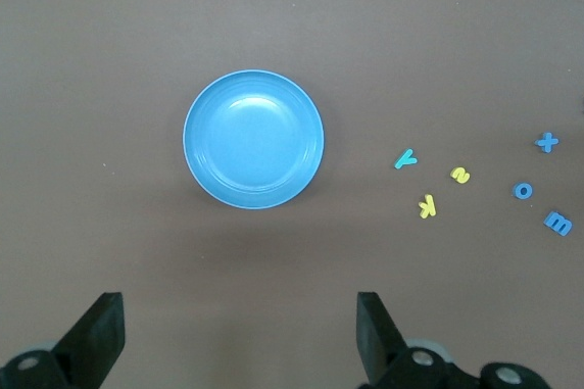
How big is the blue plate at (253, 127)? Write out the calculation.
Real span ≈ 19.5 cm
Opposite edges: (184, 139), (323, 139)
Apparent span = 323 - 184 = 139 px
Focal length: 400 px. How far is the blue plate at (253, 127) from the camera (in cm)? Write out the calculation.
Distance = focal length · real span / apparent span = 400 · 19.5 / 139 = 56.1 cm
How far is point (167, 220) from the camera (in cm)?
59.8
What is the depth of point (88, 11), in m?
0.557
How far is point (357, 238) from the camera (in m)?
0.602
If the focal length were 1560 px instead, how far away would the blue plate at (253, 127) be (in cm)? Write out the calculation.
Distance = focal length · real span / apparent span = 1560 · 19.5 / 139 = 218.8 cm
